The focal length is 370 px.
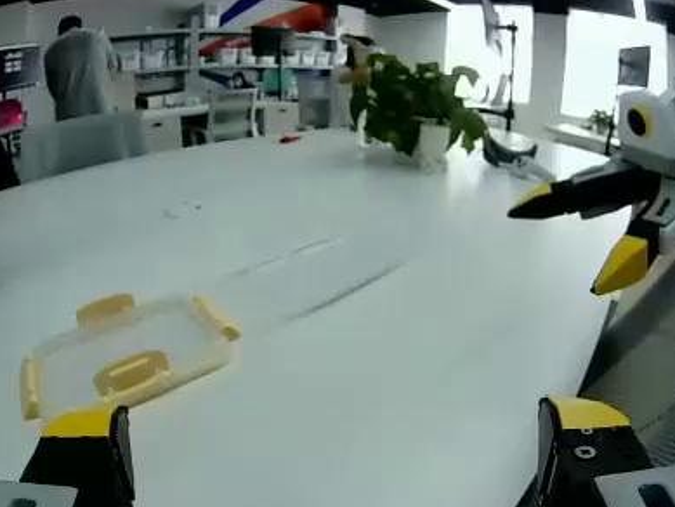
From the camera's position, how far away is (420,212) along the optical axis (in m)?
0.606

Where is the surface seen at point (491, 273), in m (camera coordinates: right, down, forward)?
(0.191, 0.026, 0.427)

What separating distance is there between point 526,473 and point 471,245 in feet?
1.161

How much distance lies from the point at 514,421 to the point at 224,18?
572.2 cm

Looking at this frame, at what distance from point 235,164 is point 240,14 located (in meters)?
4.996

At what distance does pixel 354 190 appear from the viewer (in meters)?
0.714

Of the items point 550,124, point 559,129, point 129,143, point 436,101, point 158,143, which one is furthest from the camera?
point 550,124

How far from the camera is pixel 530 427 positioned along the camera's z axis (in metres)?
0.220

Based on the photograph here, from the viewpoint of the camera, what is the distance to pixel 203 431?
8.64 inches

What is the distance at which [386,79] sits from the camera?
2.618 feet

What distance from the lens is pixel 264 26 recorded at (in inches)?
138.24

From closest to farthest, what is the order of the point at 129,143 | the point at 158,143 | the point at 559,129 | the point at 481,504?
the point at 481,504 < the point at 129,143 < the point at 158,143 < the point at 559,129

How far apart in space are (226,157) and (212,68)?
14.501 feet

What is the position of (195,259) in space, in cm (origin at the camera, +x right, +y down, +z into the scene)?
(-17.7, 0.9, 43.5)

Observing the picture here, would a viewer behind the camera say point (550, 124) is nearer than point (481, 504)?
No

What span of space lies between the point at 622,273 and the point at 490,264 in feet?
0.853

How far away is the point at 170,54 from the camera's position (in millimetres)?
4097

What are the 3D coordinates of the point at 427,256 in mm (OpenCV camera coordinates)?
(116, 4, 464)

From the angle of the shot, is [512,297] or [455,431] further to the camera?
[512,297]

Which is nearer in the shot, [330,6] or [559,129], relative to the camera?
[559,129]

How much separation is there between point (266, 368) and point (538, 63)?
595.4 cm

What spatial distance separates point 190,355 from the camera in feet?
0.917

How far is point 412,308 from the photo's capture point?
1.186 ft
